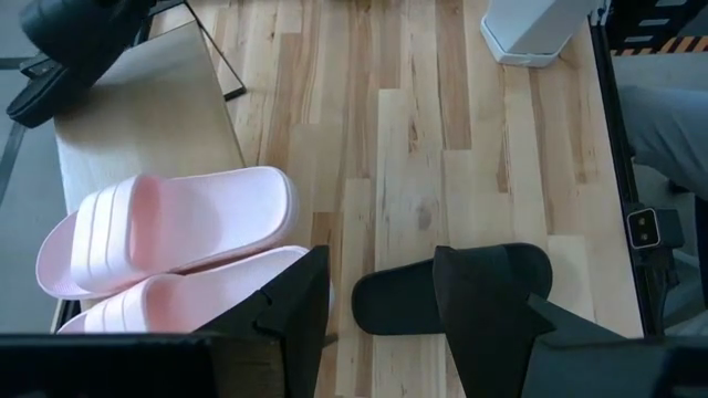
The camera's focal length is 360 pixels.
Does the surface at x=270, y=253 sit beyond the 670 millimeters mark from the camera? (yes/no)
No.
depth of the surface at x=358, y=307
Its depth is about 44.0 centimeters.
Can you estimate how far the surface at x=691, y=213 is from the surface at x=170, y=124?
Best guess: 65.0 centimeters.
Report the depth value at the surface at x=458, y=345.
Approximately 8.8 centimeters.
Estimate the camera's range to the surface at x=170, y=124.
It's about 40.1 centimeters away.
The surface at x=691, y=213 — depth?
Estimated at 45.5 centimeters.
